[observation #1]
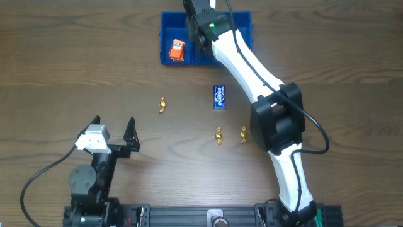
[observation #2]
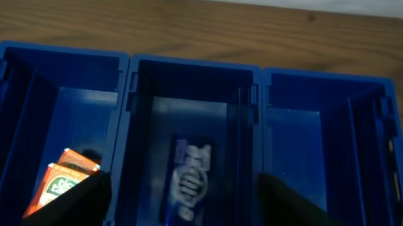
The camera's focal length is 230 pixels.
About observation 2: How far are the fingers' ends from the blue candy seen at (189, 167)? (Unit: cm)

10.8 cm

